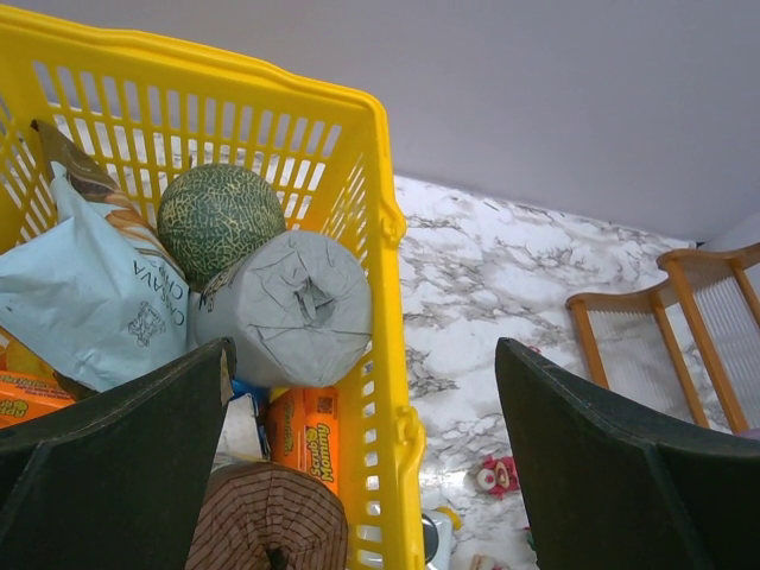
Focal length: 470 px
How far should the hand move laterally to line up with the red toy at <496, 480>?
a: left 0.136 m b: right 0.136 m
b
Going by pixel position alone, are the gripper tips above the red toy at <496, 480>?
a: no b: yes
b
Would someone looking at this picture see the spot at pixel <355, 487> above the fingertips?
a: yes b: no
b
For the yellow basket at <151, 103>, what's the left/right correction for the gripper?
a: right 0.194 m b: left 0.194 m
b
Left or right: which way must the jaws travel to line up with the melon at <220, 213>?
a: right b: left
b
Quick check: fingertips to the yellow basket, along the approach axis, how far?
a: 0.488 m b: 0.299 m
b
